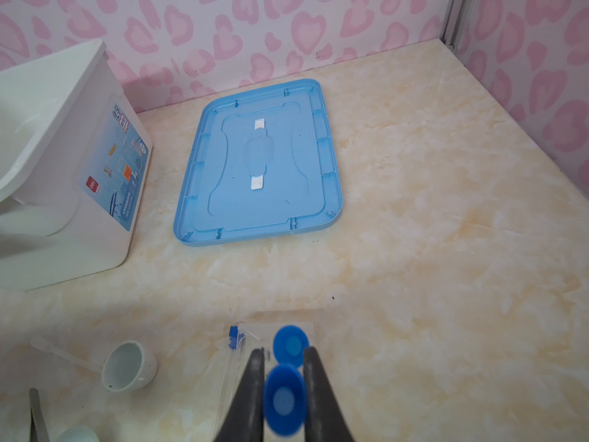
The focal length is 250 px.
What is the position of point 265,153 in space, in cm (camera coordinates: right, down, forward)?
(-4.9, -10.5, 41.5)

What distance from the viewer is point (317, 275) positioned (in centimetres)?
29.6

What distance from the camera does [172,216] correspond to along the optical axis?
0.384 m

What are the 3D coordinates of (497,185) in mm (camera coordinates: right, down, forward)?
(252, -41, 322)

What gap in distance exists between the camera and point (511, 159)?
0.339 m

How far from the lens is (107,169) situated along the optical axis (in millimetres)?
336

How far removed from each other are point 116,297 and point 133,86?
1.619 ft

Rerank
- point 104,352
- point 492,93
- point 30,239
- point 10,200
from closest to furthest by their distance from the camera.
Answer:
point 10,200, point 30,239, point 104,352, point 492,93

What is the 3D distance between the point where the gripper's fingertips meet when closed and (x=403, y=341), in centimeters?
19.8

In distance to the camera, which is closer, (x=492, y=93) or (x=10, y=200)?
(x=10, y=200)

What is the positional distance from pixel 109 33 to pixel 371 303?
684 millimetres

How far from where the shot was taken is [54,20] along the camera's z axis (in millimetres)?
470

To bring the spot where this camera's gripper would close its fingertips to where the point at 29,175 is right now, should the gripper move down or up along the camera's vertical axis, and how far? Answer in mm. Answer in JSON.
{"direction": "up", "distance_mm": 90}

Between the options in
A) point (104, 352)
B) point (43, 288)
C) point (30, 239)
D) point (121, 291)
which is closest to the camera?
point (30, 239)

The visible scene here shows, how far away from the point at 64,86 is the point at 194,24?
0.266 meters

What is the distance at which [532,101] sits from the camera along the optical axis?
1.341ft

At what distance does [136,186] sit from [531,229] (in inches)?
21.23

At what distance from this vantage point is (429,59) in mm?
490

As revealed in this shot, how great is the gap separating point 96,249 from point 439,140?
495 millimetres

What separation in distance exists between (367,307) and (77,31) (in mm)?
726

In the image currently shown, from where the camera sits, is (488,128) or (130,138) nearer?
(488,128)

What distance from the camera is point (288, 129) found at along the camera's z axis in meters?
0.440

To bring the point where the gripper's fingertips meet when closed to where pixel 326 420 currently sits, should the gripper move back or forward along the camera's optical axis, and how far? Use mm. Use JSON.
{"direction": "back", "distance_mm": 32}

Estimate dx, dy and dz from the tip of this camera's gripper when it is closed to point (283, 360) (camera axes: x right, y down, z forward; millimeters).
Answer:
(1, 2, 6)

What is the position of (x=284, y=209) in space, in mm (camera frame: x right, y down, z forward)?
(-16, -15, 350)

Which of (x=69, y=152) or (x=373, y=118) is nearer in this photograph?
(x=69, y=152)

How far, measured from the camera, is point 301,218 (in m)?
0.338
